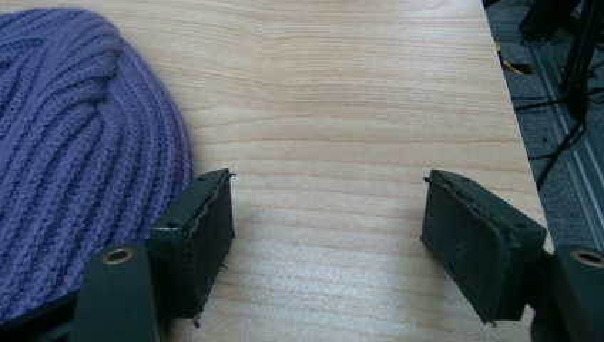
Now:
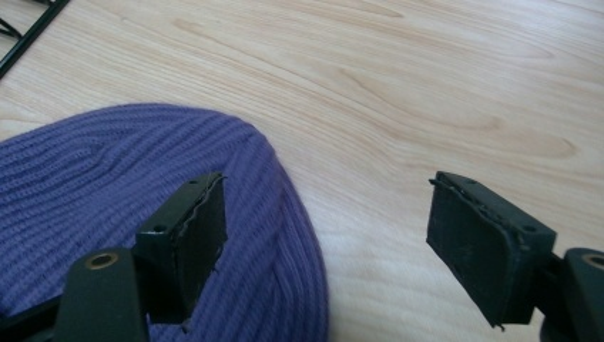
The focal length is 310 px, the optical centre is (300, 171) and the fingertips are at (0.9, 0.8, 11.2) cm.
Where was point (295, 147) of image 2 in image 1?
[157, 46]
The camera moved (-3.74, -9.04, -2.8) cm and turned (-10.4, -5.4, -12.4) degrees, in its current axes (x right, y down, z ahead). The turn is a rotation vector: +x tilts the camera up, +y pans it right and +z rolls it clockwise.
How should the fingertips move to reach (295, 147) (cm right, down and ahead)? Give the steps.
Match in image 1: (157, 46)
Lens distortion: small
Corrected for the turn = (157, 46) rotated by (10.4, 5.4, 12.4) degrees = (216, -47)
Parallax in y = -47 - 147 = -194 px
Pixels from centre = -47 - 171 = -218 px
Depth = (focal length · move down - pixels from centre · move ahead) / parallax = (310 · (-9.04) - (-218) · (-2.8)) / (-194) = (-2802.4 - 610.4) / (-194) = -3412.8 / (-194) = 17.6 cm
Right of the camera = (x - centre x) · depth / focal length = (295 - 300) · 17.6 / 310 = -0.3 cm
Down from the camera = (y - centre y) · depth / focal length = (147 - 171) · 17.6 / 310 = -1.4 cm
From the fingertips = (right, down, depth) - fingertips = (-0.3, -1.4, 17.6) - (0.9, 0.8, 11.2) = (-1.2, -2.2, 6.4) cm
Is that point where the fingertips would close? no
